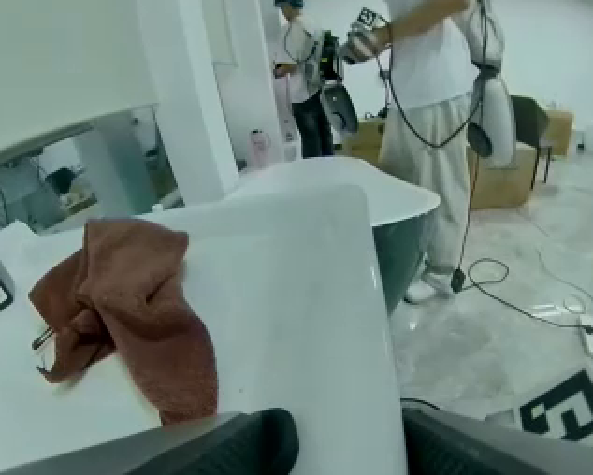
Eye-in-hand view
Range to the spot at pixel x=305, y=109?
Roughly 223.4 cm from the viewpoint.

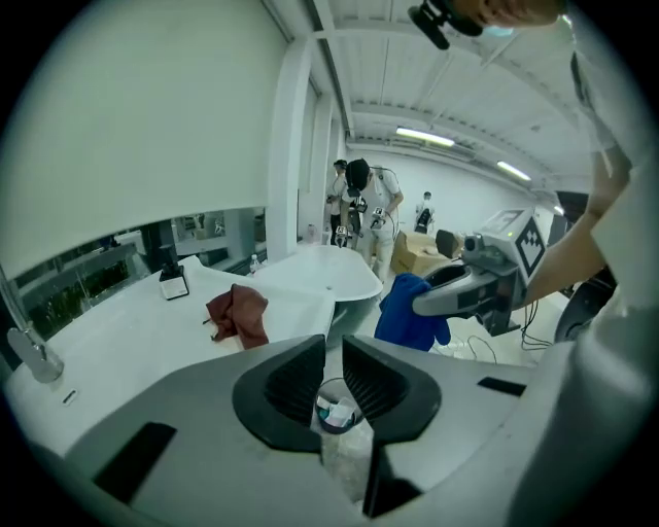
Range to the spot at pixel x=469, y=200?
Roughly 310.3 cm from the viewpoint.

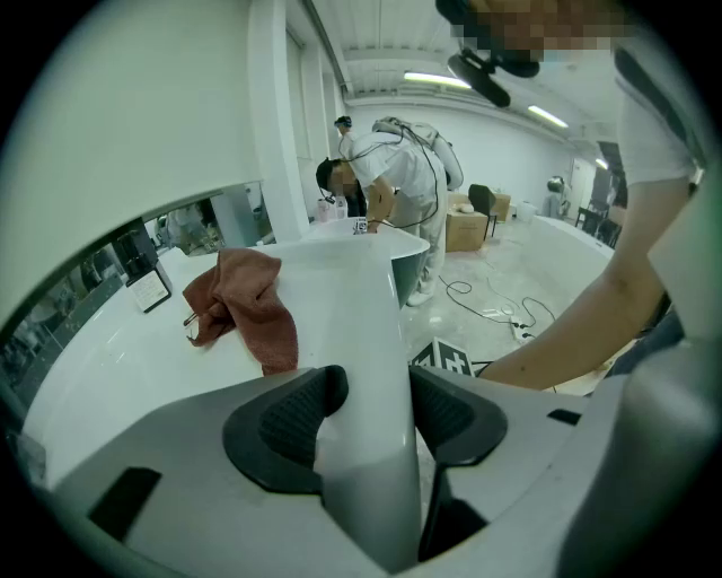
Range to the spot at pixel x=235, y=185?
Roughly 63.4 cm from the viewpoint.

